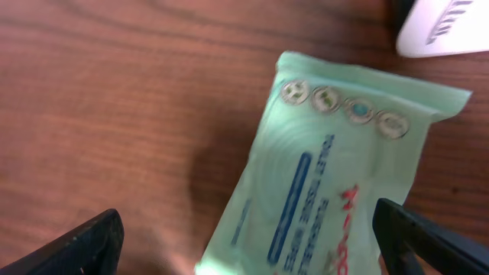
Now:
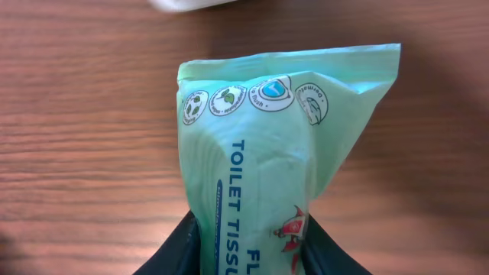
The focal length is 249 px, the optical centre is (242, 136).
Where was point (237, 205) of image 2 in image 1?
moved
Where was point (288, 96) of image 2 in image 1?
moved
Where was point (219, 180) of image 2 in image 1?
moved
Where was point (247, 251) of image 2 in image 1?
moved
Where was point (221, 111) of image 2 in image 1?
moved
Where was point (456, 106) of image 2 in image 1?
out of view
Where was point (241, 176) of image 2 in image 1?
moved
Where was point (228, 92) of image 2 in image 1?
moved
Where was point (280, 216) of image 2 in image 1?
moved
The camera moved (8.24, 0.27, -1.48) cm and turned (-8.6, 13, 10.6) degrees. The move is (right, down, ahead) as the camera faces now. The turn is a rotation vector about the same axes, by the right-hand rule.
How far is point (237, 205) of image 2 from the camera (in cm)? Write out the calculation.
In image 1: it moved, so can't triangulate
Estimated depth ≈ 6.8 cm
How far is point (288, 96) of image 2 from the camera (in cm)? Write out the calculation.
In image 1: it moved, so can't triangulate
Estimated depth ≈ 7.6 cm
